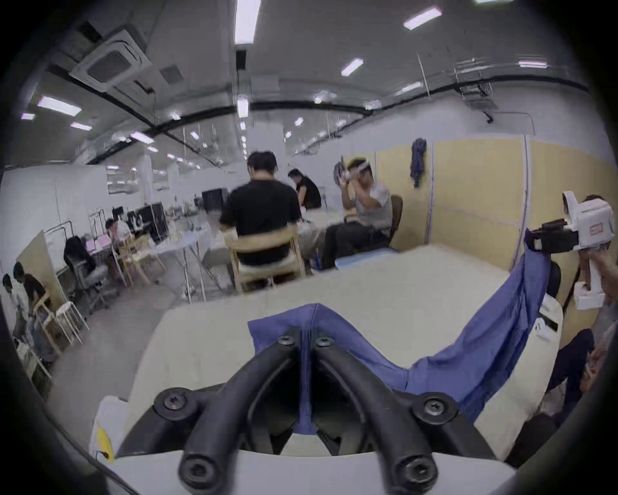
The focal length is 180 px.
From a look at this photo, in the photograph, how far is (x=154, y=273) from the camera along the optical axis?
2429 mm

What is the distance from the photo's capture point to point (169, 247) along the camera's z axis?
1.193 metres

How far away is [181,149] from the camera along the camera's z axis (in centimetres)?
587.4

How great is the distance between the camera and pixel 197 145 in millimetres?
6119

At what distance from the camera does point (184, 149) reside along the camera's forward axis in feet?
19.481

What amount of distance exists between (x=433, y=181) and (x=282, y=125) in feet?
19.243

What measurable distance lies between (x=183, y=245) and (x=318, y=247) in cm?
136.3

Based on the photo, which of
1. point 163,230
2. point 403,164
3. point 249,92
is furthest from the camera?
point 163,230

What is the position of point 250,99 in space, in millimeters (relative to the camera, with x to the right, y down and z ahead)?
(-1973, -4983, 4587)

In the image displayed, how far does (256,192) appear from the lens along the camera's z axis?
1.045 m

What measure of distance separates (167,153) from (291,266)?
851.3 cm

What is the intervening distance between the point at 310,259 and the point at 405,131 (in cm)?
745.6

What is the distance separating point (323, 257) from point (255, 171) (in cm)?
122.3

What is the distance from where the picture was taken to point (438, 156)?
4.427ft

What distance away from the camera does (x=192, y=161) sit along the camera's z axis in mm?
6385

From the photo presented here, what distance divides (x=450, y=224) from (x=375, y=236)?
30.57 inches

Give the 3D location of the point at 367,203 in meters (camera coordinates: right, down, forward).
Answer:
(0.504, -0.388, 1.497)

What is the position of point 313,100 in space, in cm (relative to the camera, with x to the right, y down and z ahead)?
(14.7, -536.4, 522.8)

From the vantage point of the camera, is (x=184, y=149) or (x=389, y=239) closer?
(x=389, y=239)

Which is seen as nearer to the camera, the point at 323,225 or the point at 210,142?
the point at 323,225

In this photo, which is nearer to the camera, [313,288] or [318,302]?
[318,302]

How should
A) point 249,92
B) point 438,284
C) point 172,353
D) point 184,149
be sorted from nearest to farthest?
point 172,353 < point 438,284 < point 249,92 < point 184,149

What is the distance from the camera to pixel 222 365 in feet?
1.661
